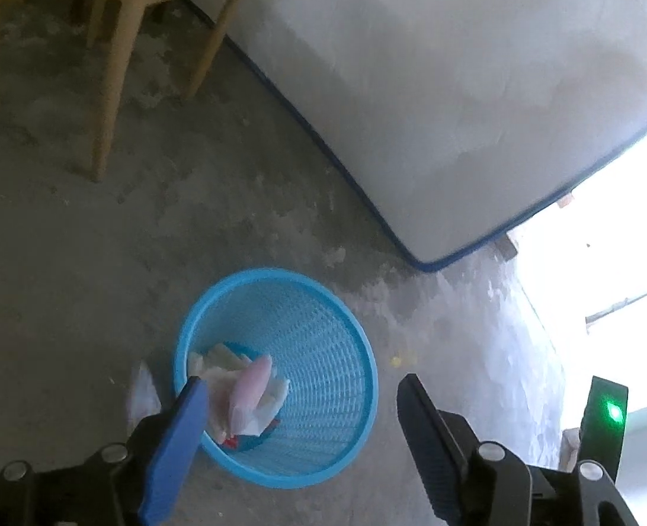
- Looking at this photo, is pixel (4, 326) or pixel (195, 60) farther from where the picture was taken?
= pixel (195, 60)
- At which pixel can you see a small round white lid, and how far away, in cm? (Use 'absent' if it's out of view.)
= absent
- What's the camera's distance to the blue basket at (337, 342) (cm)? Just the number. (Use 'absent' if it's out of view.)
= 49.1
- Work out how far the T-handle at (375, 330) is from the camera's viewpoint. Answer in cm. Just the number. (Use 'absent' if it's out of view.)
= absent
